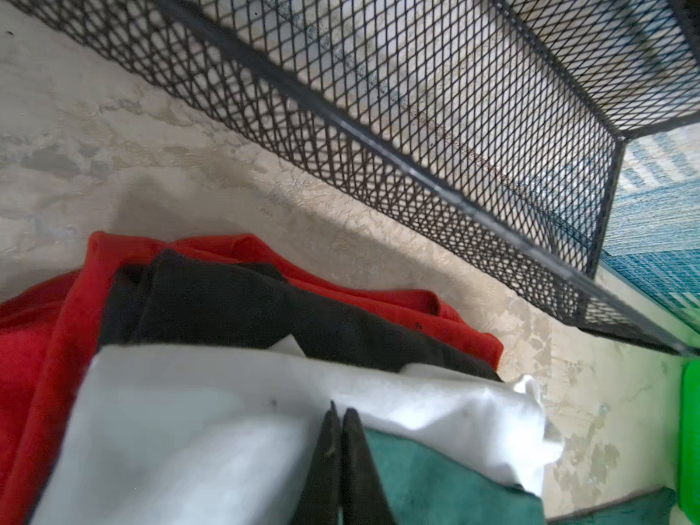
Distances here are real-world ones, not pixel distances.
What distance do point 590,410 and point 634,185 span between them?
0.224m

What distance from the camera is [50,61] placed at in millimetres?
129

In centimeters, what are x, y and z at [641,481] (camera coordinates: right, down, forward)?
(35.2, 24.7, 37.4)

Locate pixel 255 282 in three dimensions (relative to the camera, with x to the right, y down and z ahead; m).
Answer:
(-0.039, 0.008, 0.120)

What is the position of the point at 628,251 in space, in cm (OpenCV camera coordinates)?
(32.9, -1.2, 35.7)

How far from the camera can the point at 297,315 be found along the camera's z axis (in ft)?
0.423

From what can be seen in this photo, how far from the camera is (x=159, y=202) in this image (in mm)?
148

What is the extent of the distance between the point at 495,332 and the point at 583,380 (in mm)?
149

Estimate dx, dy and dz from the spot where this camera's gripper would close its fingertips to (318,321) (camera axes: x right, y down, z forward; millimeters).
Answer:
(-11, -23, 39)

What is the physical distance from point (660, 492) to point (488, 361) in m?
0.404

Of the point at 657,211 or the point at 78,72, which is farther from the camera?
the point at 657,211

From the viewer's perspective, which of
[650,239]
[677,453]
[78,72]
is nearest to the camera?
[78,72]

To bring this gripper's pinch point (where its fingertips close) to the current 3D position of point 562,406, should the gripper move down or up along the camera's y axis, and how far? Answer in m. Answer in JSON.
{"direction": "down", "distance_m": 0.086}

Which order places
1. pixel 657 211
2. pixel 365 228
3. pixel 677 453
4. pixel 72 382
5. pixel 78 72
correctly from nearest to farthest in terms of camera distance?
pixel 72 382 < pixel 78 72 < pixel 365 228 < pixel 657 211 < pixel 677 453

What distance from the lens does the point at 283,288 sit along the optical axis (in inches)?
5.13

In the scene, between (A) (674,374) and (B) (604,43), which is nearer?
(B) (604,43)

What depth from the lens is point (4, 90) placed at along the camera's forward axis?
12.2 centimetres

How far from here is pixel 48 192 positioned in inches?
5.04

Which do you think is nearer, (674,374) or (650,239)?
(650,239)

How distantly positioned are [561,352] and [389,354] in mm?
252

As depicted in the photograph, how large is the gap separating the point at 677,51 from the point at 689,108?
3.6 cm

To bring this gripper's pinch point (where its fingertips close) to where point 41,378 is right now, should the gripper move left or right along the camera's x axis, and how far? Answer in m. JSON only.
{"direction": "left", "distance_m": 0.106}

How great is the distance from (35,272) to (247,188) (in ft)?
0.329

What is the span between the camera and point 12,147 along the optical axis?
0.123 metres

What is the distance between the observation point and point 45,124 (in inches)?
5.04

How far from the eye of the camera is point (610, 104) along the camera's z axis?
0.568ft

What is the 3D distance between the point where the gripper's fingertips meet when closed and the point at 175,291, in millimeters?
68
